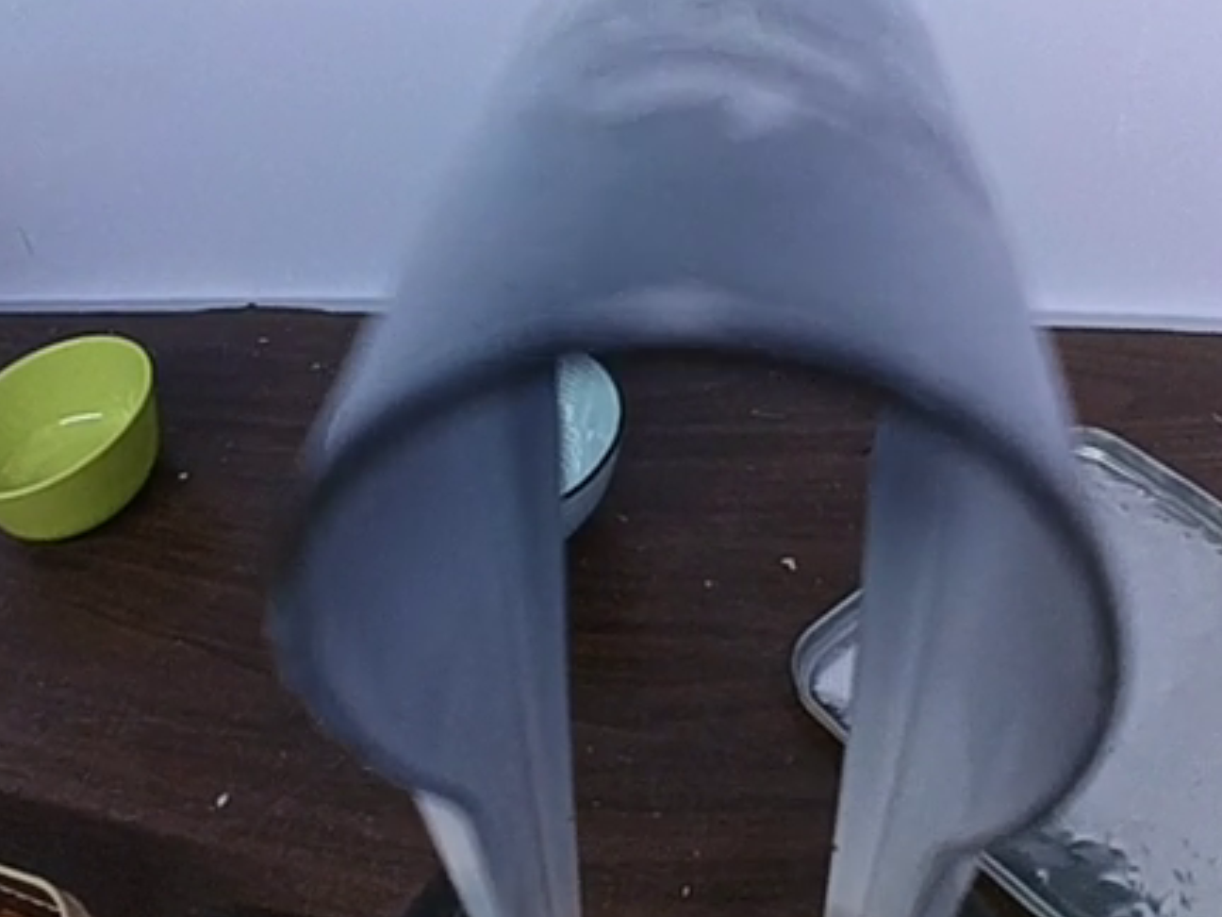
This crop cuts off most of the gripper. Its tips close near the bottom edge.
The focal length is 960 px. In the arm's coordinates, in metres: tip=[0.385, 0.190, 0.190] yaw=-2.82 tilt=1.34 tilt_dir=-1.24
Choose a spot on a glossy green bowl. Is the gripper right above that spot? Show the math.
Glossy green bowl: at (55, 488)
Spot straight below the gripper: below the image
Gap right in the image ≈ -0.269 m
Gap up in the image ≈ 0.200 m
Image right, in the arm's axes = (cos(yaw), sin(yaw)) = (cos(-2.82), sin(-2.82)) = (-0.949, -0.316)
Image up, in the arm's axes = (-sin(yaw), cos(yaw)) = (0.316, -0.949)
Move = gap right * image right + gap up * image up = -0.269 * (-0.949, -0.316) + 0.200 * (0.316, -0.949) = (0.318, -0.105) m
Goal = tip + move = (0.385, 0.190) + (0.318, -0.105) = (0.703, 0.085) m
Length of the move = sqrt(0.318^2 + (-0.105)^2) = 0.335 m
Lined up (within 0.02 m)? 0.335 >= 0.02, so no
